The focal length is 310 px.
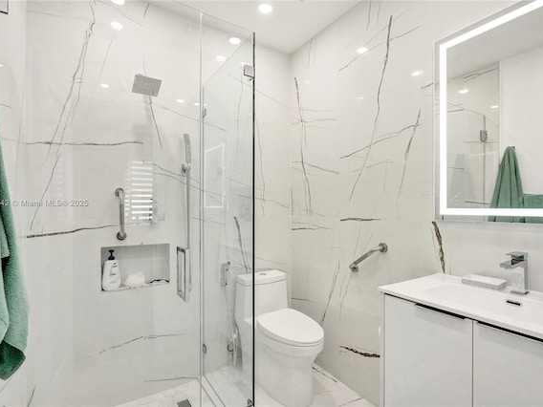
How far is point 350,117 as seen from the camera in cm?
211

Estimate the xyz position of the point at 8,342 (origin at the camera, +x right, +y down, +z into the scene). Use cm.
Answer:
(-59, 31, 69)

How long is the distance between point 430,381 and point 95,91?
214 centimetres

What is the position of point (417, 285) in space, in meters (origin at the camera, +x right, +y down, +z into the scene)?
(0.66, 0.37, 1.39)

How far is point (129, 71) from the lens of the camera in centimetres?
184

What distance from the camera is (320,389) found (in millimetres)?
2045

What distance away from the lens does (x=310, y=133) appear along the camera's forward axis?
2471 millimetres

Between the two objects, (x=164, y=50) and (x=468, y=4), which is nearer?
(x=468, y=4)

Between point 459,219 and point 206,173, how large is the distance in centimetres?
135

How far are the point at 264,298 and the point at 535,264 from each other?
153cm

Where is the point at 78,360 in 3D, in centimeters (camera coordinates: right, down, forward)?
(-109, 89, 173)

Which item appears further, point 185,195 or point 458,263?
point 185,195

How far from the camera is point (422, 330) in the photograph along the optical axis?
1156mm

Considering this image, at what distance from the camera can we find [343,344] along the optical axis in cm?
214

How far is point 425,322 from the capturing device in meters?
1.14

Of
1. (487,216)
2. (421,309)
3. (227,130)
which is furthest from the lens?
(227,130)

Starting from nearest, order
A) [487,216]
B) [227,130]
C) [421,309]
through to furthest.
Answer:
[421,309], [487,216], [227,130]

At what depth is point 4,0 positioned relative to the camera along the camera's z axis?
1085 mm

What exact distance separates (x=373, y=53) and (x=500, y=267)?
142 cm

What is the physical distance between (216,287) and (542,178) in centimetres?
161

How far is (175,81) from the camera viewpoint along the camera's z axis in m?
1.94

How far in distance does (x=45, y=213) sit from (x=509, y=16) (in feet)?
7.92

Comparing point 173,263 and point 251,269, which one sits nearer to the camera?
point 251,269
